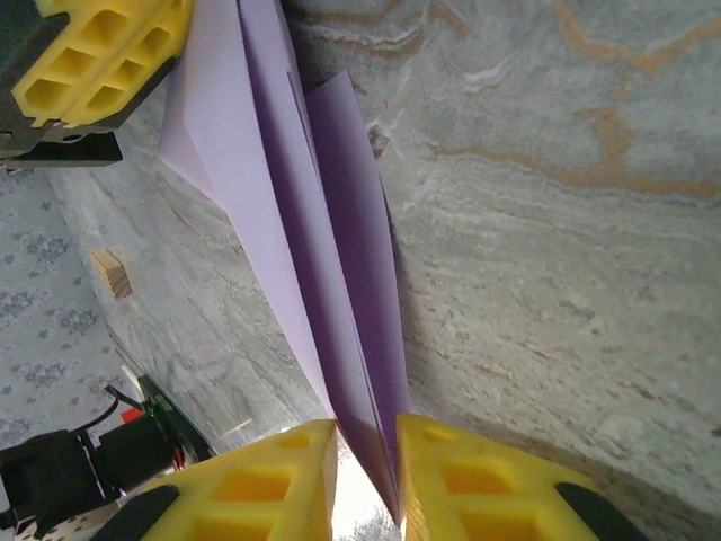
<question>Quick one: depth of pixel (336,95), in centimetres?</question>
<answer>I'd say 9.2 centimetres.</answer>
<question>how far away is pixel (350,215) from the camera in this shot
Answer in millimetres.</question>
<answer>Around 96 millimetres.</answer>
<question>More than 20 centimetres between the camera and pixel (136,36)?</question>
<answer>no</answer>
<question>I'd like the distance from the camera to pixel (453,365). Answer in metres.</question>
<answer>The camera is 0.095 metres from pixel (453,365).</answer>
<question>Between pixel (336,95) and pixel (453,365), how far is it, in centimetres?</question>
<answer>Close to 6.2 centimetres.</answer>
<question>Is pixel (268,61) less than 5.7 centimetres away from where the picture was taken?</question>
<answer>no</answer>
